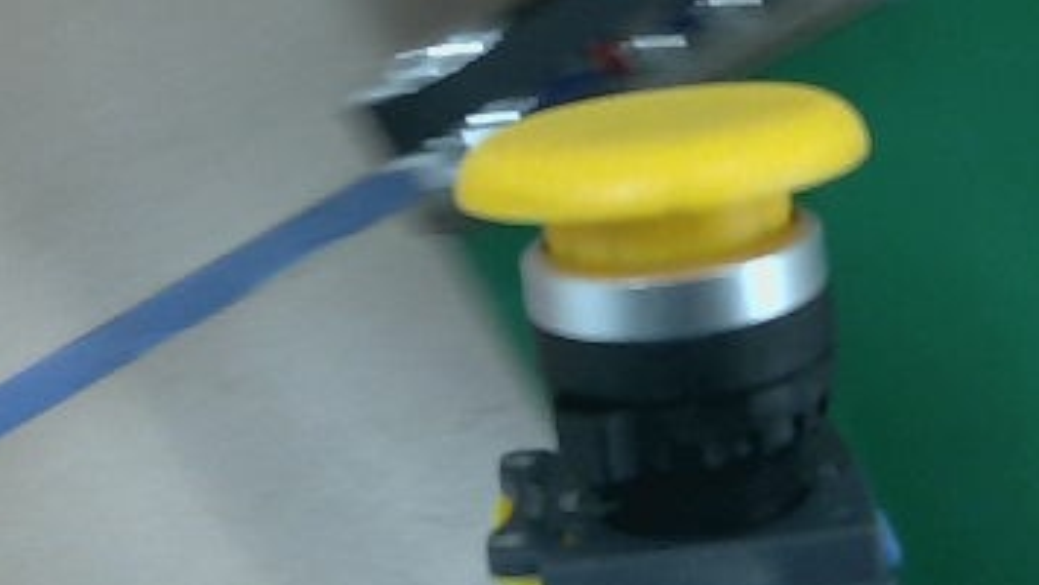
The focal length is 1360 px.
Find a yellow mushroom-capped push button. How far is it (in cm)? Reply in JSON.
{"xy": [659, 182], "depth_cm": 12.7}
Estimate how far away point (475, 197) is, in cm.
13.5
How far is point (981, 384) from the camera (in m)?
0.23
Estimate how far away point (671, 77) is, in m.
0.21
